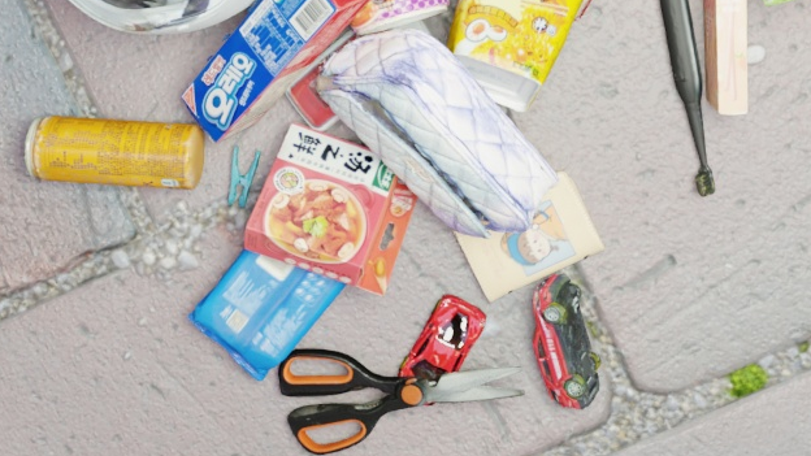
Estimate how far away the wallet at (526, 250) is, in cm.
106.0
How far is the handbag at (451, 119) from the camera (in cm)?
97.5
